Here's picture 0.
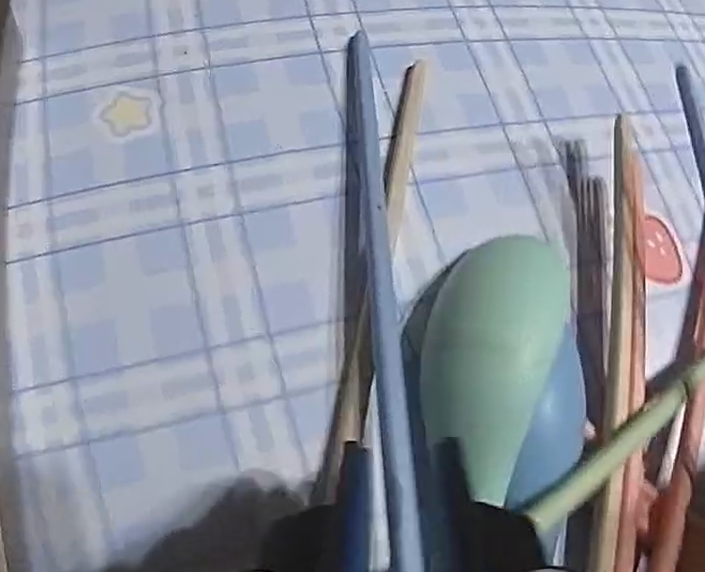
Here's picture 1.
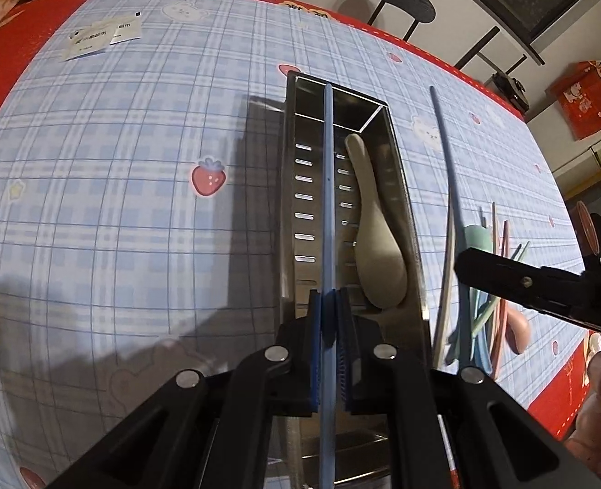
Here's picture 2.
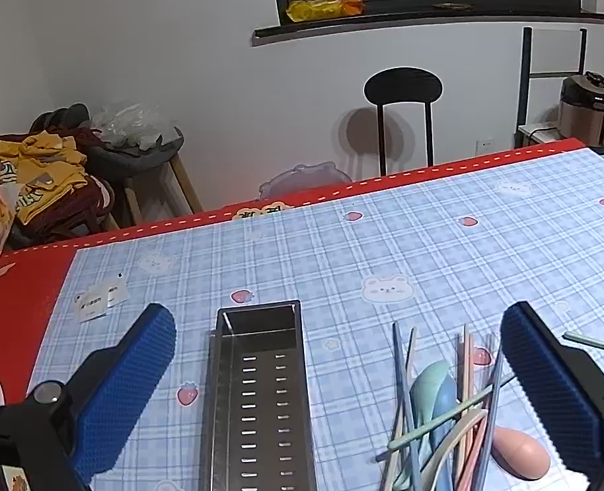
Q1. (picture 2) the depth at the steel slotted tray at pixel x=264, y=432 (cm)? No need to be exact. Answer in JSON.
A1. {"estimate_cm": 38}

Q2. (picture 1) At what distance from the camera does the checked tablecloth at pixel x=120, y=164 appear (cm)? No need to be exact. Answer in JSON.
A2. {"estimate_cm": 16}

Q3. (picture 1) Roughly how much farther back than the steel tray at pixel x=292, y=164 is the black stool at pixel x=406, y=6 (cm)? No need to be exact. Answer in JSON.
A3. {"estimate_cm": 55}

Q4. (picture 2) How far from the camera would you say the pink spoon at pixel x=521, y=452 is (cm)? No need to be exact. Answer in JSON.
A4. {"estimate_cm": 29}

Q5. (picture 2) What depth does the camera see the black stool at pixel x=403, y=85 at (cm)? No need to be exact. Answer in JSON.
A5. {"estimate_cm": 117}

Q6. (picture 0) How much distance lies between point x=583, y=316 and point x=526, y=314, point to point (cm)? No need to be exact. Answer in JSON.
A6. {"estimate_cm": 4}

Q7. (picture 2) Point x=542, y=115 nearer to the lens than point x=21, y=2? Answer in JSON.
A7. {"estimate": false}

